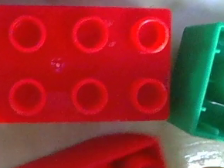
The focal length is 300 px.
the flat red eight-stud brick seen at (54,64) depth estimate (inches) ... 3.1
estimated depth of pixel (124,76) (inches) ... 3.2
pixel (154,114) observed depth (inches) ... 3.4
